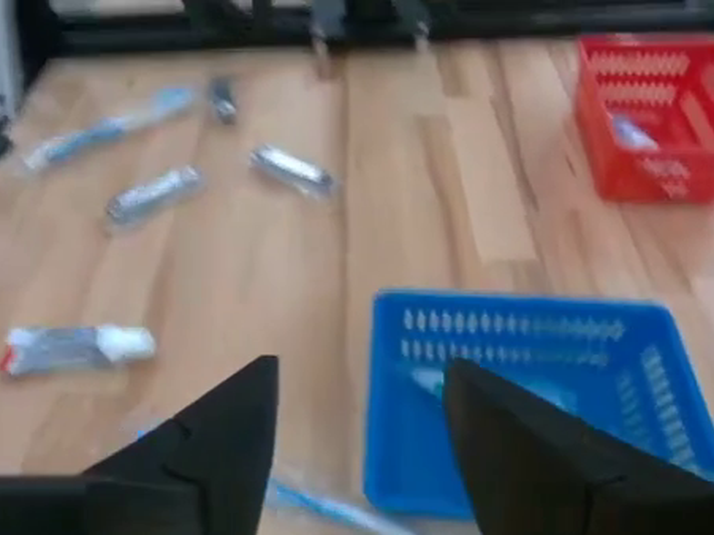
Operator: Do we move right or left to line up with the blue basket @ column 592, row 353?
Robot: right
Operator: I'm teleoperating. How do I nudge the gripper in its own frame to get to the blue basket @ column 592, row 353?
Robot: 5.6in to the right, 3.3in down, 6.5in forward
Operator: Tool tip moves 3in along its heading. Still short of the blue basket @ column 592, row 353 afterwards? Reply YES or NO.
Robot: YES
